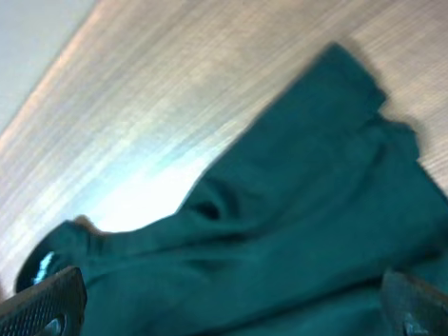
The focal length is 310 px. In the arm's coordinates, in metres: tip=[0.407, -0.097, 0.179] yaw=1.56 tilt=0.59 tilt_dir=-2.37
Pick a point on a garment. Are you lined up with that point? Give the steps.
Garment: pixel (317, 209)
Spot straight below the gripper: (335, 206)
Gap right in the picture ≈ -0.015 m
Gap up in the picture ≈ -0.004 m
Picture right, in the arm's axes = (cos(yaw), sin(yaw)) = (cos(1.56), sin(1.56)) = (0.011, 1.000)
Picture up, in the arm's axes = (-sin(yaw), cos(yaw)) = (-1.000, 0.011)
Move = gap right × picture right + gap up × picture up = -0.015 × (0.011, 1.000) + (-0.004) × (-1.000, 0.011) = (0.004, -0.015) m
New position = tip + move = (0.407, -0.097) + (0.004, -0.015) = (0.411, -0.112) m
Length of the move = √(0.004² + (-0.015)²) = 0.016 m
Lined up (within 0.02 m)? 0.016 < 0.02, so yes
